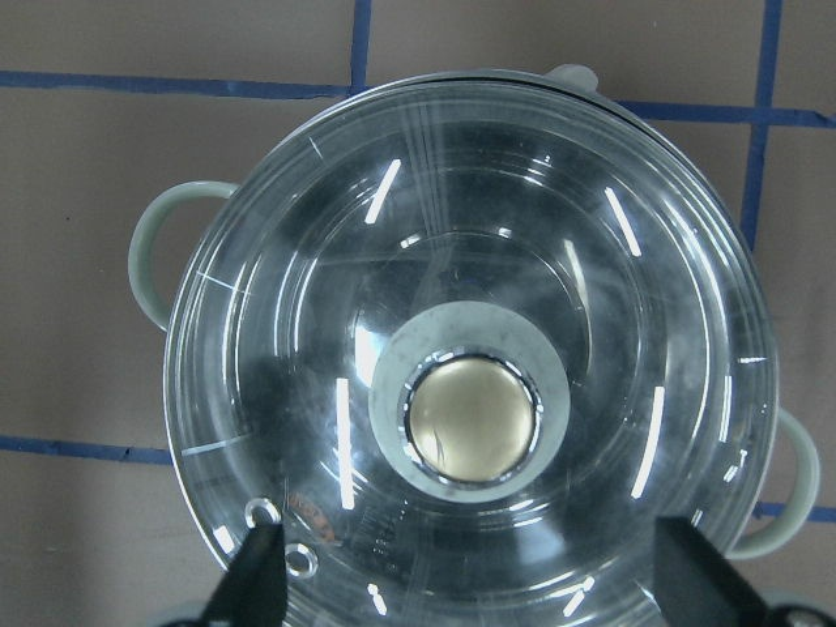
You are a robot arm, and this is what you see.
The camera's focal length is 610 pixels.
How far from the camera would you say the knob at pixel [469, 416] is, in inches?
Around 7.3 in.
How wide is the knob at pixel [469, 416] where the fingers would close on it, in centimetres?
Around 6.8 cm.
